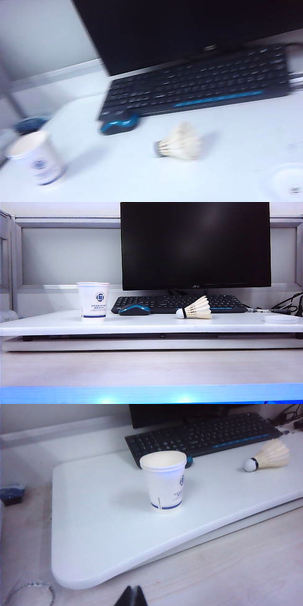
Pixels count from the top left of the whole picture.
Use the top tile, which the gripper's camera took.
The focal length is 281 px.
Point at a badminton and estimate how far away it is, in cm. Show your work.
Location: (178, 142)
Endpoints: (167, 157), (198, 134)
Span in the image = sqrt((198 - 167)^2 + (157 - 134)^2) = 39 px
True span: about 6.5 cm
Distance from the camera = focal length * true span / span in the image = 281 * 6.5 / 39 = 46.8 cm
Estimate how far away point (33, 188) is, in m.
0.549
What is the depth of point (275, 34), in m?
0.568
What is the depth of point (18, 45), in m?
0.883
